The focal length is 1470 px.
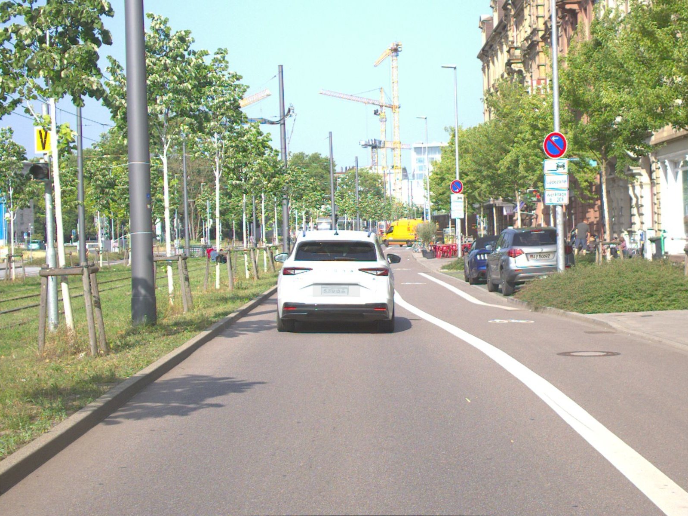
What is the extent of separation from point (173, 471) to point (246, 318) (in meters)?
15.9

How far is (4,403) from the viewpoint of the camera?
504 inches

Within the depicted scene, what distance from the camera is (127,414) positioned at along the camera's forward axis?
1249 centimetres

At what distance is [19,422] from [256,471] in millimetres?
2435

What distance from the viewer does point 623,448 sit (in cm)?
1034

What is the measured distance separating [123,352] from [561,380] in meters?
5.90

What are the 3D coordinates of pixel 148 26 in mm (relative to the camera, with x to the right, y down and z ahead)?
(-3012, -3539, 22673)

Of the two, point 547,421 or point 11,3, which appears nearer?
point 547,421

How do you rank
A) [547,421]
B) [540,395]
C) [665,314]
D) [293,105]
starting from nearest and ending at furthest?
[547,421], [540,395], [665,314], [293,105]

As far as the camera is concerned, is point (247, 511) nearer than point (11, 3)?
Yes

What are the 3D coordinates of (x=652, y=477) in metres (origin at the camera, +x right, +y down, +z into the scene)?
(1.93, 1.36, 9.18)

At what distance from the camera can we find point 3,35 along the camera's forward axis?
59.7 ft

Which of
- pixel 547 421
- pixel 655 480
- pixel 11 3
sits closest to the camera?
pixel 655 480

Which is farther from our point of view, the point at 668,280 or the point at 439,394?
the point at 668,280

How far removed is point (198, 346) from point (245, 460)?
855 centimetres

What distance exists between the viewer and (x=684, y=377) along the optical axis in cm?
1518

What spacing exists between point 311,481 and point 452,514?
1289mm

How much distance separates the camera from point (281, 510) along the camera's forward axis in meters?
8.10

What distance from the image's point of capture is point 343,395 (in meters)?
13.8

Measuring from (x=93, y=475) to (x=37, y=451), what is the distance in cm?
63

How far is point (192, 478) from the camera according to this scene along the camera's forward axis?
9.17 m

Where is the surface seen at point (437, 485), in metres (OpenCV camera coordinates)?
(0.57, 1.38, 8.99)

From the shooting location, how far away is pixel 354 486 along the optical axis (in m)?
8.93
